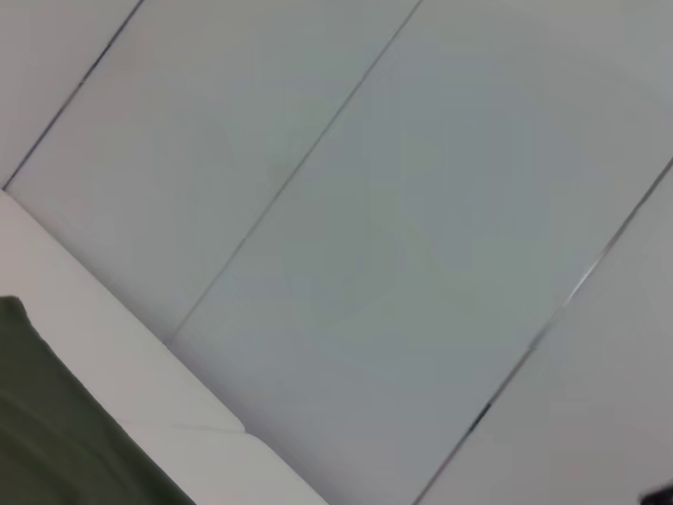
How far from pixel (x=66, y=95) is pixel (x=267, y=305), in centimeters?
48.7
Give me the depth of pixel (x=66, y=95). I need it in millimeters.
1130
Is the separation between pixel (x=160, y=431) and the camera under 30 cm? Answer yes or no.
no
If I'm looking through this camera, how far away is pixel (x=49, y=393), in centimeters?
57.6
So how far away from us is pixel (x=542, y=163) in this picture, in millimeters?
908
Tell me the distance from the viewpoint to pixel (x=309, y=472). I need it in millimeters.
900
